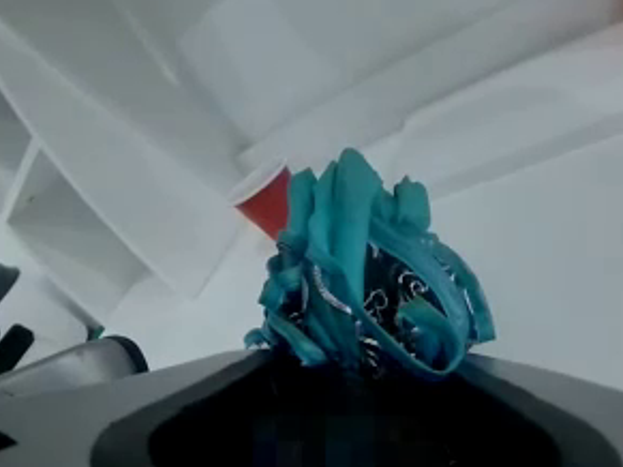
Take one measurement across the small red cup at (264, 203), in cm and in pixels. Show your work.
Real span ≈ 5.6 cm
Endpoints: (249, 219), (290, 178)
Span in the image = √((290 − 249)² + (219 − 178)²) = 58 px
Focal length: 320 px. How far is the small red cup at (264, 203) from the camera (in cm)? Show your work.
Distance from the camera = focal length × real span / span in the image = 320 × 5.6 / 58 = 30.9 cm
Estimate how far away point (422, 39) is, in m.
0.396
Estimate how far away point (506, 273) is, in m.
0.178
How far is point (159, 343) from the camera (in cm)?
33.1
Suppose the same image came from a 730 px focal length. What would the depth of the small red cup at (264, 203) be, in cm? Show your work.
Distance from the camera = focal length × real span / span in the image = 730 × 5.6 / 58 = 70.5 cm
